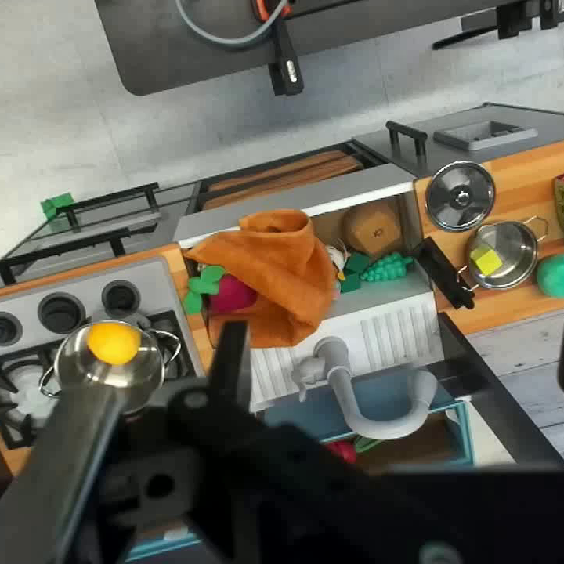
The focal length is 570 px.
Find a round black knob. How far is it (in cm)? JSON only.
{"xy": [63, 316], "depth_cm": 74.5}
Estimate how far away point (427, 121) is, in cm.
122.5
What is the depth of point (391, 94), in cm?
124.5
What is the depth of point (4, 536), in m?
0.076
